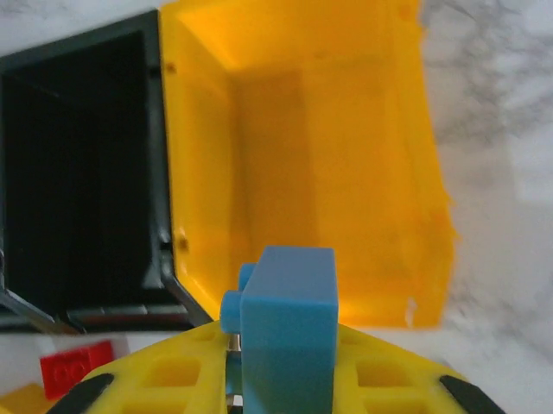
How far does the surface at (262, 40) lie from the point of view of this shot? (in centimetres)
19.6 cm, roughly.
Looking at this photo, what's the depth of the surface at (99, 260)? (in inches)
Somewhere near 10.3 in.
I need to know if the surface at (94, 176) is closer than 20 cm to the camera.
No
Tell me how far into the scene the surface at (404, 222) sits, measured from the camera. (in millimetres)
Its depth is about 208 mm.
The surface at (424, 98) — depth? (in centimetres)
Estimated at 13.9 cm.
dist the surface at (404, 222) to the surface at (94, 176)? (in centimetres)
Roughly 23.0 cm in a straight line.
